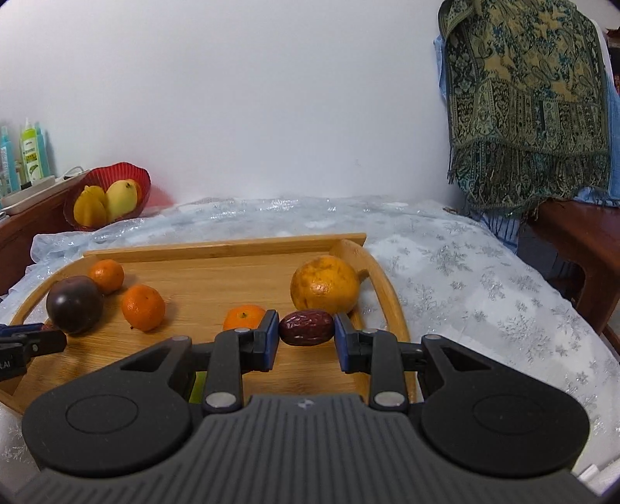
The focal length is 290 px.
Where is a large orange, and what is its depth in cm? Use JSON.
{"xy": [326, 284], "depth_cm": 19.9}
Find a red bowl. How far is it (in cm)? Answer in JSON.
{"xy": [102, 177], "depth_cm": 54.8}
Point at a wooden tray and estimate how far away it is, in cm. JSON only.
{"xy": [201, 280], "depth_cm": 27.9}
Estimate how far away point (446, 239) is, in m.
0.371
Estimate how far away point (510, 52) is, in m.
0.388
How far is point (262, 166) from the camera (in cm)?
63.2
